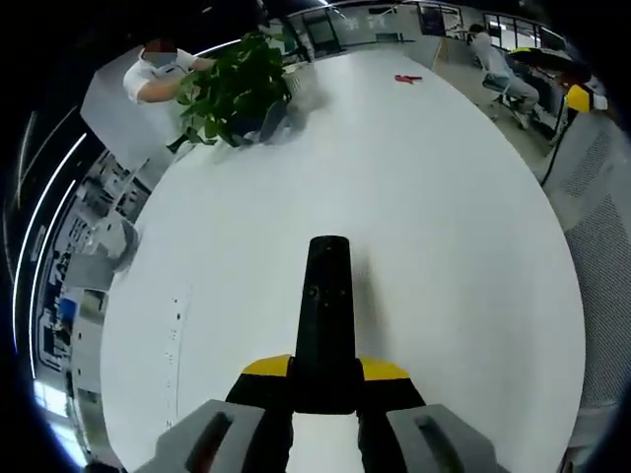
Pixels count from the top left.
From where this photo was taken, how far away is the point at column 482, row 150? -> about 24.5 centimetres
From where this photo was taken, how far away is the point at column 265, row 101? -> about 36.5 centimetres
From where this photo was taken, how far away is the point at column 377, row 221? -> about 24.2 centimetres
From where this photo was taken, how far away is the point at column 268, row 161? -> about 37.8 centimetres
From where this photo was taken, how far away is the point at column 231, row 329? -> about 23.1 centimetres
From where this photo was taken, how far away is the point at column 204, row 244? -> about 32.1 centimetres
